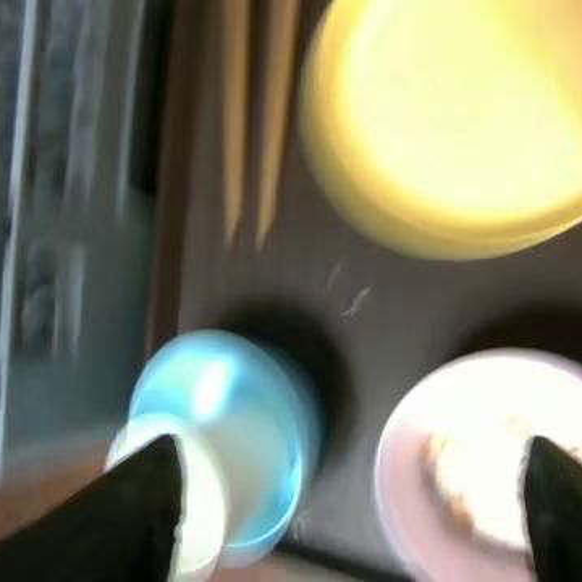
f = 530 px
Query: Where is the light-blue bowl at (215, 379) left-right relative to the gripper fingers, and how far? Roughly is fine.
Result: 3 inches to the left
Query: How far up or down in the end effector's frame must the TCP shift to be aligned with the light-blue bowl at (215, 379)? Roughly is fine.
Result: 4 inches down
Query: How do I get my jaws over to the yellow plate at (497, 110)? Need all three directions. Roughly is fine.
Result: 3 inches to the right / 2 inches up / 8 inches forward
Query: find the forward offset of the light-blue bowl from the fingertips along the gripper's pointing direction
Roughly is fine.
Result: 8 inches
